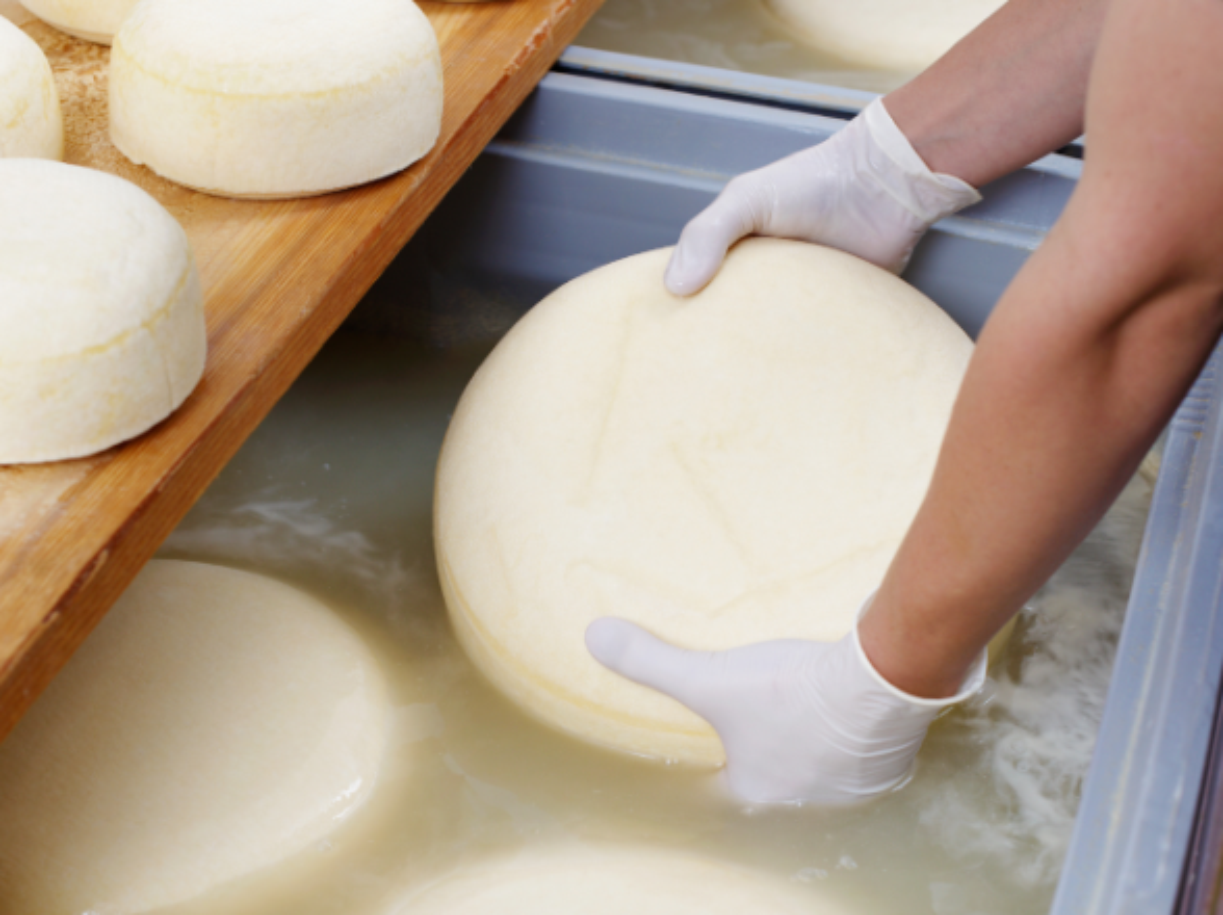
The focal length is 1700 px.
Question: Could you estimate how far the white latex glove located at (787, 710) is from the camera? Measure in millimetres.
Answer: Roughly 756 mm.

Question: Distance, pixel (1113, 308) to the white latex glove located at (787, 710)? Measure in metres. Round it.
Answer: 0.25 m or so.

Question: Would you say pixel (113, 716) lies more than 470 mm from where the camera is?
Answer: yes

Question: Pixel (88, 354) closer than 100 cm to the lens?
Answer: yes

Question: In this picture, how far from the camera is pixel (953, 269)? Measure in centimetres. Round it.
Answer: Estimated at 95 cm.

